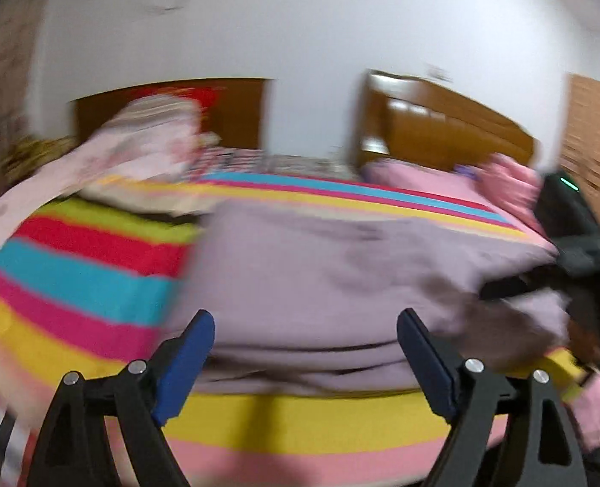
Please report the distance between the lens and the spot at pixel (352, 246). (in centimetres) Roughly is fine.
Approximately 26 cm.
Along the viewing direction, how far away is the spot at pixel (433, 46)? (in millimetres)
1240 mm, roughly.
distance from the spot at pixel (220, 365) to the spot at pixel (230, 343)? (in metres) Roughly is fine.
That's roughly 0.02 m.
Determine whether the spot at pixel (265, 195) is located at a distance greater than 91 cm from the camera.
No
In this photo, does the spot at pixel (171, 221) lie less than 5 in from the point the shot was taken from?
No
